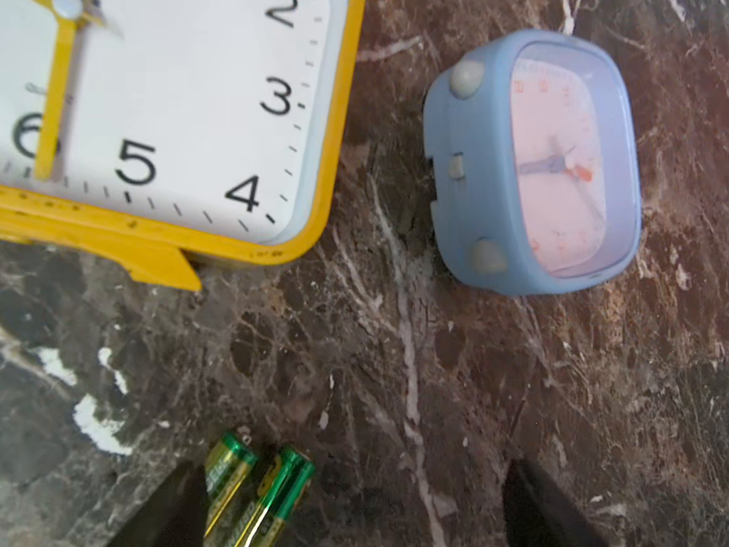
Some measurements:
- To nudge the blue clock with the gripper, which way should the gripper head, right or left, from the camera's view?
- right
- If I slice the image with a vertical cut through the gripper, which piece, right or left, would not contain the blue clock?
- left
